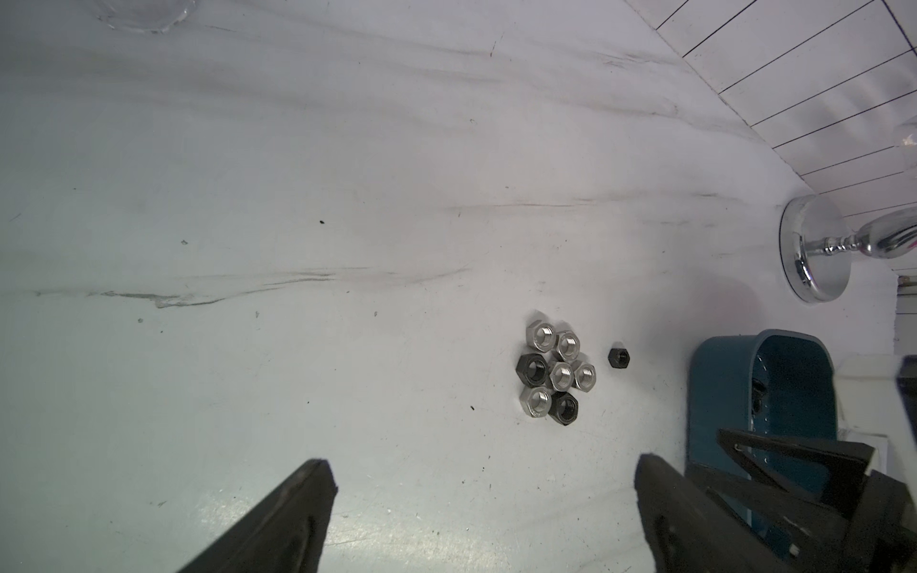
Can you tell me whether moving the gripper 80 mm forward would bring its fingertips beyond the shiny hexagonal nut located at 536,400?
A. No B. Yes
A
Which side of the shiny hexagonal nut located at 536,400 are the gripper jaws on in the image, right or left?
A. right B. left
B
right or left: which way should the black nut located at 533,365 be moved, in this photo, to come into line with the gripper?
A. left B. right
A
